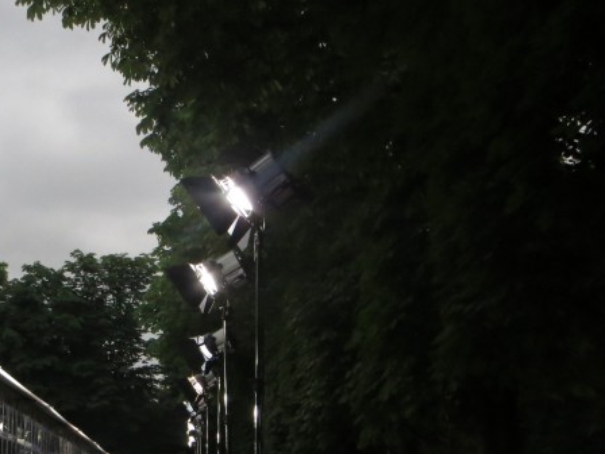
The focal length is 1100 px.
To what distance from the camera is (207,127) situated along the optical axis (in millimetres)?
13748

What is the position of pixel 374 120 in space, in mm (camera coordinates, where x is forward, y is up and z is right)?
(11830, 1090, 733)

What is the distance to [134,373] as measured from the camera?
49581 millimetres

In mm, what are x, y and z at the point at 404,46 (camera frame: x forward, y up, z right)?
(8529, 1327, 739)

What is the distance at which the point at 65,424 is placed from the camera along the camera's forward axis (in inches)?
1093

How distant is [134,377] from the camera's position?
49318mm

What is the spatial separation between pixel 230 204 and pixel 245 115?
2513mm

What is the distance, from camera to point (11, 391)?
1904 cm

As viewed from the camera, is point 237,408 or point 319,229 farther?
point 237,408

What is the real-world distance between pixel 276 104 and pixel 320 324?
504 cm

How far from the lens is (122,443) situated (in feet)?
166

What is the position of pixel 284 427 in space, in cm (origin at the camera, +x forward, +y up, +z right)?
(2692, -492, -43)

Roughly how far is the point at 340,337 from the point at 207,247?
5620 mm

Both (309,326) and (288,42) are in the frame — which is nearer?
(288,42)

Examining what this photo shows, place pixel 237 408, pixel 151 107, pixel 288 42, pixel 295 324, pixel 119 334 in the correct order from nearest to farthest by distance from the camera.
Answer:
pixel 288 42
pixel 151 107
pixel 295 324
pixel 237 408
pixel 119 334

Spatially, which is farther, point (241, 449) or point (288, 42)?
point (241, 449)

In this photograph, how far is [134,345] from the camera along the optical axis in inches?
1973

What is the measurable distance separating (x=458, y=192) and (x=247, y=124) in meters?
5.36

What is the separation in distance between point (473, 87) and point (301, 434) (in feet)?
52.3

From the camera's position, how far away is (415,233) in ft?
41.0

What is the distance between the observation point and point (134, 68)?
1326 centimetres

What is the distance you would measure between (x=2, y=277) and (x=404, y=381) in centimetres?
3967

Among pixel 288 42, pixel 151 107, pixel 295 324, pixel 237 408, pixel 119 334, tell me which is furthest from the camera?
pixel 119 334
